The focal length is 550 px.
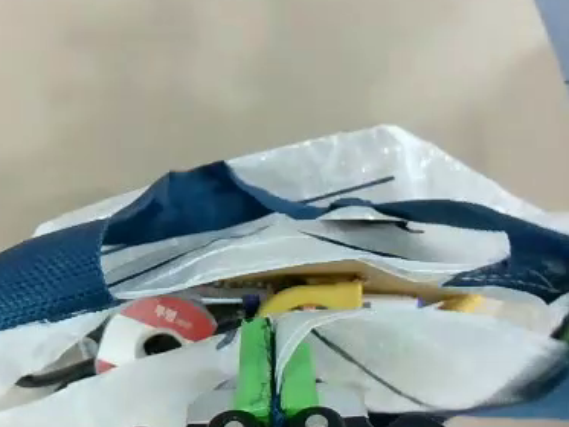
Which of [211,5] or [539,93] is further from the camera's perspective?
[539,93]

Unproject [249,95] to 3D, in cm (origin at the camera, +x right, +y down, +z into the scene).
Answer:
(-2.2, -7.6, 35.3)

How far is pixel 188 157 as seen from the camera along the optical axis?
1.134 ft

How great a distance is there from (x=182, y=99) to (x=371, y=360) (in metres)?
0.242

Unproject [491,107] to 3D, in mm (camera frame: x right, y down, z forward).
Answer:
(161, -80, 404)

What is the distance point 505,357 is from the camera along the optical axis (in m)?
0.144

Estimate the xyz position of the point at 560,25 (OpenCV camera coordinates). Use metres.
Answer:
(0.873, -0.574, 1.517)

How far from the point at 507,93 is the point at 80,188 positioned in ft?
1.059

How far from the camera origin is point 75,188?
32.8 cm

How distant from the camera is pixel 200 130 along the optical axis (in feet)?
1.138

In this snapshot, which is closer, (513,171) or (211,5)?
(211,5)

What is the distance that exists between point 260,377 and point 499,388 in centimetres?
7.0

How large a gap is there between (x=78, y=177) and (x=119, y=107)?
5.1 centimetres

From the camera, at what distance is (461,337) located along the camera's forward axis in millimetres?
145

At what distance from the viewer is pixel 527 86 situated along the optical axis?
41.2 cm

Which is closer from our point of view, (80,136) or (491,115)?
(80,136)

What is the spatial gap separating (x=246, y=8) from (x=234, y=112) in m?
0.070

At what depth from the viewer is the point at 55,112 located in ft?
1.049

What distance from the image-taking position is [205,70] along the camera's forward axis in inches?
13.52

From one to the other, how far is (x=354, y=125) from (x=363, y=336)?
0.247m

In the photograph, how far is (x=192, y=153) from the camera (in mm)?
346
